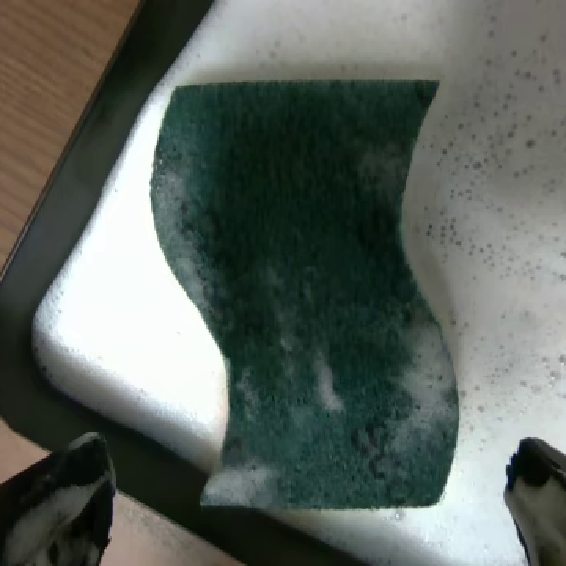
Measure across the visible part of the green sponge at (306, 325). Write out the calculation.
Real size ~ 12.7 cm
Opposite edges: (290, 82), (318, 506)
Size in the image = sqrt((318 - 290)**2 + (506 - 82)**2) = 425 px
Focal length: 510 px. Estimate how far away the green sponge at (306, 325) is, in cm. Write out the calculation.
Depth = focal length * real size / size in the image = 510 * 12.7 / 425 = 15.2 cm
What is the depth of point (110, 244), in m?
0.17
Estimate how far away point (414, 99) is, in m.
0.14
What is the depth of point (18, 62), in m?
0.16
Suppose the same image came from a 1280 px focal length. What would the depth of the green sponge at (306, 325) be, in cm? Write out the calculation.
Depth = focal length * real size / size in the image = 1280 * 12.7 / 425 = 38.2 cm
